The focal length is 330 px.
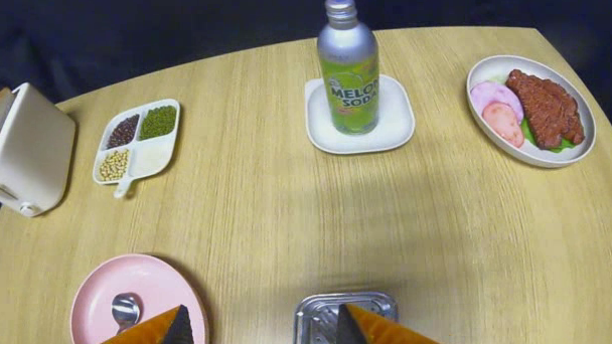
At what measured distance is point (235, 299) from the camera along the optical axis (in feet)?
1.045

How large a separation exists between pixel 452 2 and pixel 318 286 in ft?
2.023

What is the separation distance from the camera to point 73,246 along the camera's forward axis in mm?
394

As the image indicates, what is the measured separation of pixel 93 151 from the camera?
19.73 inches

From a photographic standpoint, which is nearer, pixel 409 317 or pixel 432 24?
pixel 409 317

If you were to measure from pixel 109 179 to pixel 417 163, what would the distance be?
0.429 metres

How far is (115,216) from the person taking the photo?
0.410 m

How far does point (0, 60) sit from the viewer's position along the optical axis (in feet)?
1.946

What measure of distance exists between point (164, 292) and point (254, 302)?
0.353 feet

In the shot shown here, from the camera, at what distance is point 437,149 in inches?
14.54

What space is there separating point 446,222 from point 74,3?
2.716 feet

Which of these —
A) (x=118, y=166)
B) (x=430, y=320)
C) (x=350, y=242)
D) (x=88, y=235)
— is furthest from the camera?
(x=118, y=166)

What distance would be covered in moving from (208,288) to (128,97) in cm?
46.9

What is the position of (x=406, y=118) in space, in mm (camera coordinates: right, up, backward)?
(126, 77, -396)

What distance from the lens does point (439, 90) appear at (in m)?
0.418

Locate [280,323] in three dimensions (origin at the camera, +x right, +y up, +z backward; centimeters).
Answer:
(-2.2, -17.3, -29.6)

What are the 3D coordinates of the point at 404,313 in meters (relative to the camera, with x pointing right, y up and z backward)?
(0.098, -0.153, -0.280)

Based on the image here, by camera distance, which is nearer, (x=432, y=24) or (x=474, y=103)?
(x=474, y=103)

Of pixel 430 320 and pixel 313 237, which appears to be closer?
pixel 430 320

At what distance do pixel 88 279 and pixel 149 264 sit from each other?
9.1 centimetres

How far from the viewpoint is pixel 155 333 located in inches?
4.26

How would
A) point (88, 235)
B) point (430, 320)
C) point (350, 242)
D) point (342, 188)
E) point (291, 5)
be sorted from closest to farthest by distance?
1. point (430, 320)
2. point (350, 242)
3. point (342, 188)
4. point (88, 235)
5. point (291, 5)

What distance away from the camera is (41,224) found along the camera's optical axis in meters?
0.430
